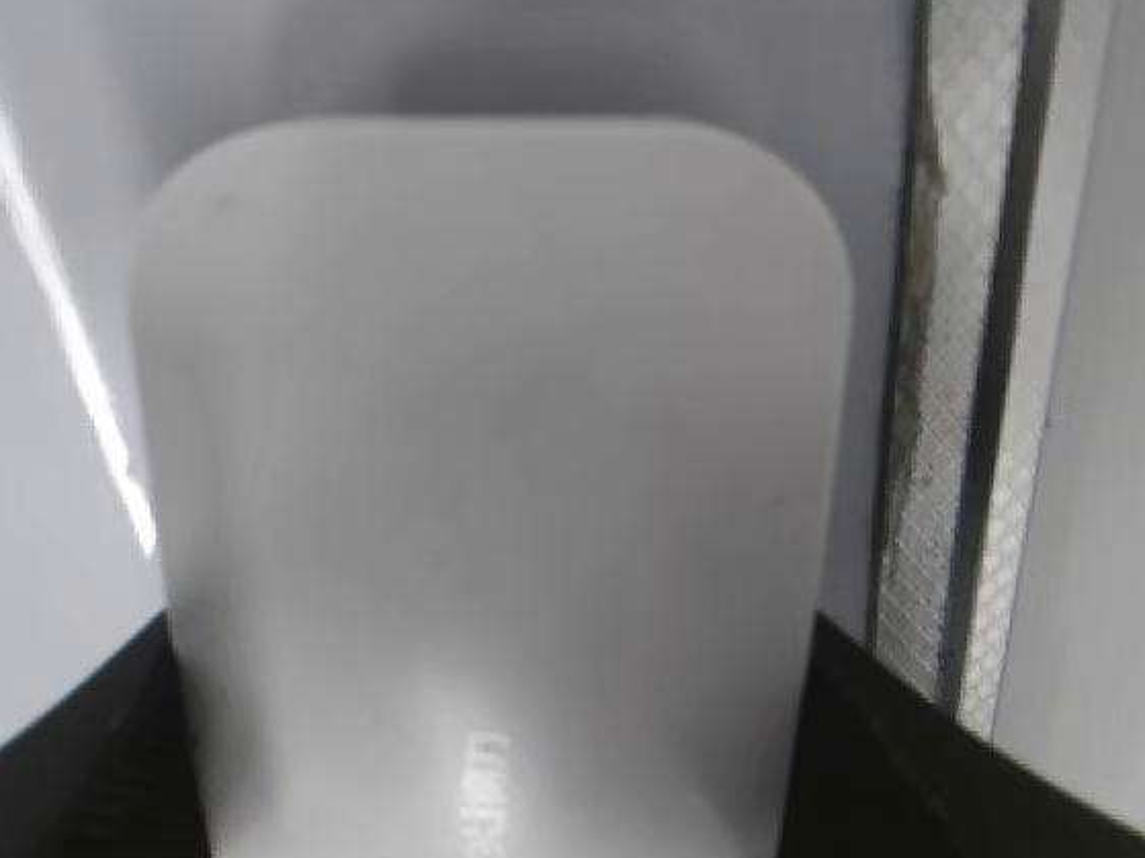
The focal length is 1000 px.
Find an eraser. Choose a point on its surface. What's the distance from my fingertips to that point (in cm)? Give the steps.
Where the fingertips would meet: pixel (484, 652), depth ~ 12.1 cm
Eraser: pixel (490, 541), depth ~ 8.9 cm
Forward = object depth - fingertip depth = 8.9 - 12.1 = -3.2 cm
Right of the fingertips ~ 0.1 cm
Down from the fingertips ~ -1.7 cm
Total distance = sqrt(forward**2 + right**2 + down**2) = sqrt((-3.2)**2 + 0.1**2 + (-1.7)**2) = 3.6 cm
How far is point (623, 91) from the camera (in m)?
0.113
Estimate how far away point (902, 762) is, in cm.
8.1
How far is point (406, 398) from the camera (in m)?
0.085
